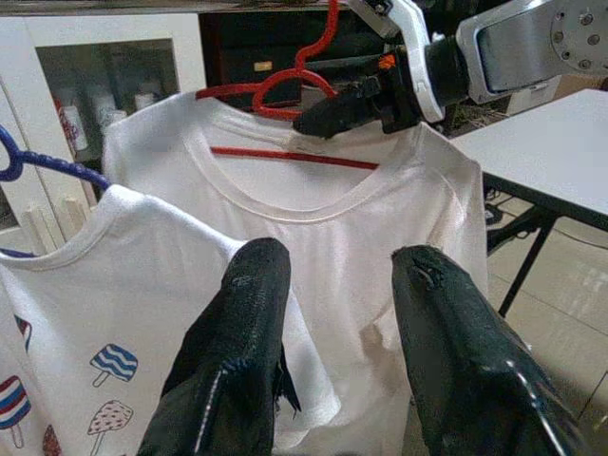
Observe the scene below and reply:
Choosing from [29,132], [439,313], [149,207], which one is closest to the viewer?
[439,313]

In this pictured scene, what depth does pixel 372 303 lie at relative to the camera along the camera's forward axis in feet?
1.157

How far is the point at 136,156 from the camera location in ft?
1.132

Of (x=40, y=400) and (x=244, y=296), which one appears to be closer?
(x=244, y=296)

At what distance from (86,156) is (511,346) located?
871mm

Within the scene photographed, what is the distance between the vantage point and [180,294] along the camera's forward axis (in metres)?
0.250

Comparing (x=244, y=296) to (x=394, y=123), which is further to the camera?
(x=394, y=123)

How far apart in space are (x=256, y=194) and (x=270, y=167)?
0.093 feet

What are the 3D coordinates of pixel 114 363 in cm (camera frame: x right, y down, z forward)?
(-15.1, 10.4, 30.0)

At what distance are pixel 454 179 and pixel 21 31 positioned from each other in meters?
0.672

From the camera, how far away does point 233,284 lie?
77 mm

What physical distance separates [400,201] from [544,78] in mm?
139

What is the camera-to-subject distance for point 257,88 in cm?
31.8

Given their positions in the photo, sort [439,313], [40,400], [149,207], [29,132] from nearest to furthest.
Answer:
[439,313] < [149,207] < [40,400] < [29,132]

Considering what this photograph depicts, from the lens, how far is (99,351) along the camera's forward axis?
29.6 cm

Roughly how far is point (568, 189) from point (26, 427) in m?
0.620

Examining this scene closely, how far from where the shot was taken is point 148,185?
352 millimetres

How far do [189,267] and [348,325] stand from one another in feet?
0.577

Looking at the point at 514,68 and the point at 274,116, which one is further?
the point at 274,116

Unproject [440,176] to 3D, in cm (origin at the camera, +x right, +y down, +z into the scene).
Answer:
(11.1, -4.5, 32.3)

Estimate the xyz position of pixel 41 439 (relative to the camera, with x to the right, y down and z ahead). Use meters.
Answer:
(-0.231, 0.181, 0.335)

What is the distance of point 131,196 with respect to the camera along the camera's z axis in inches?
8.72

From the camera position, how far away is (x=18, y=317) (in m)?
0.276
